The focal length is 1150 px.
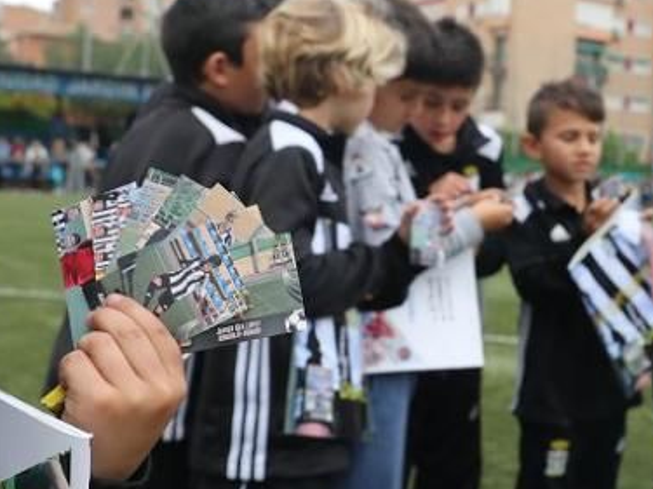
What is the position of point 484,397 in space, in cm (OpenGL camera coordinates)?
(97, -94, -703)

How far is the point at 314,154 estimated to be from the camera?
259 centimetres

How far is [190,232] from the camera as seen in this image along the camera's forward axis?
4.27 ft

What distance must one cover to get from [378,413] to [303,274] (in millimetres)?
695

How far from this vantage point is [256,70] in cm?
313

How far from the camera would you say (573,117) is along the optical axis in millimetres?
3352

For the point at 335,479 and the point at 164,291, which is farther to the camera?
the point at 335,479

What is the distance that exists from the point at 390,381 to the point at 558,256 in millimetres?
684

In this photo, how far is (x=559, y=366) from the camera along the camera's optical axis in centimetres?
348

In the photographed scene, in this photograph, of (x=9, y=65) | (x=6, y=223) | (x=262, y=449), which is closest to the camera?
(x=262, y=449)

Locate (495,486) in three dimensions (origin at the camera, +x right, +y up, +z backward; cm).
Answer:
(77, -110, -526)

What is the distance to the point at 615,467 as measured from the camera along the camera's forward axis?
3.58m

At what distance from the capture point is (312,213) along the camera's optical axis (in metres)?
2.57

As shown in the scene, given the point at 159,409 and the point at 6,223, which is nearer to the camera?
the point at 159,409

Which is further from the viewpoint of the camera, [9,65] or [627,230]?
[9,65]

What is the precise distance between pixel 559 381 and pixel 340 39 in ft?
4.59

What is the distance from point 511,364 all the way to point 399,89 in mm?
4828

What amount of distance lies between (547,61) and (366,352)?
179 ft

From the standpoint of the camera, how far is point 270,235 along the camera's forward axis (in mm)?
1346

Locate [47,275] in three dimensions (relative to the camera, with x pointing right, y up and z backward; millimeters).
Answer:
(-2687, -293, -11988)

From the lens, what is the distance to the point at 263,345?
2.58m

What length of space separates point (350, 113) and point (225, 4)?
2.21 ft

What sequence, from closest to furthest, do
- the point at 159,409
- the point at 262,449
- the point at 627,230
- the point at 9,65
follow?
the point at 159,409 → the point at 262,449 → the point at 627,230 → the point at 9,65
